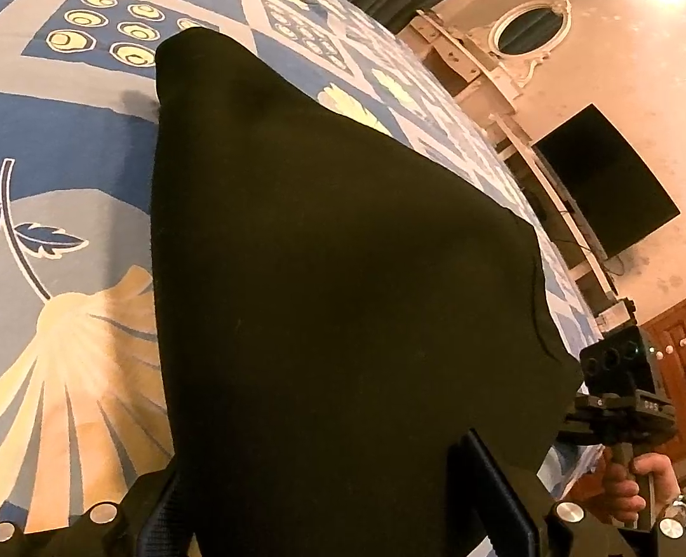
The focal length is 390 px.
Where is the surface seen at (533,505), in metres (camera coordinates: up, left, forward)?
(-0.050, -0.045, 0.070)

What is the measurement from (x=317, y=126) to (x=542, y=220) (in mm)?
2041

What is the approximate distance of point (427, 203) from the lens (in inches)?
7.01

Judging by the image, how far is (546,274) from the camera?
0.64 metres

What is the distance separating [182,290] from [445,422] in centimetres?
9.3

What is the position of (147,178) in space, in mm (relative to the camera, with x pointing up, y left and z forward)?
(44, 81, 144)

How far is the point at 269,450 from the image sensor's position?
0.265 ft

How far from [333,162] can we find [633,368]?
0.33m

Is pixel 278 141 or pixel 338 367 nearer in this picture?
pixel 338 367

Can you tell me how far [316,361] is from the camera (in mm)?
101

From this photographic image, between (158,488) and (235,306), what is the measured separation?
4.8 centimetres

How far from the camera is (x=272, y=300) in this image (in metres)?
0.10

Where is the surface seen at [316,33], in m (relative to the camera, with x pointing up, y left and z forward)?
(0.380, 0.039, 0.515)

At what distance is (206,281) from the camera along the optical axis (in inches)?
3.62

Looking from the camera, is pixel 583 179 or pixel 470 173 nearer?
pixel 470 173

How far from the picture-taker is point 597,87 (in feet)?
6.16

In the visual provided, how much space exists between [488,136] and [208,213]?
95.32 inches

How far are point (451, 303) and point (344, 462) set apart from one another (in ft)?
0.29

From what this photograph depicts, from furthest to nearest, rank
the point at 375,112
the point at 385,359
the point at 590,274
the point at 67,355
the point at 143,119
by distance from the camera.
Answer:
1. the point at 590,274
2. the point at 375,112
3. the point at 143,119
4. the point at 385,359
5. the point at 67,355

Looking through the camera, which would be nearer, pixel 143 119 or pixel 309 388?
pixel 309 388

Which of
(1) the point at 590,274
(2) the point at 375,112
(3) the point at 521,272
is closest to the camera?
(3) the point at 521,272

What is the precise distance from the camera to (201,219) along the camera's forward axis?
0.10 metres

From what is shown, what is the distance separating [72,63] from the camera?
0.15 m
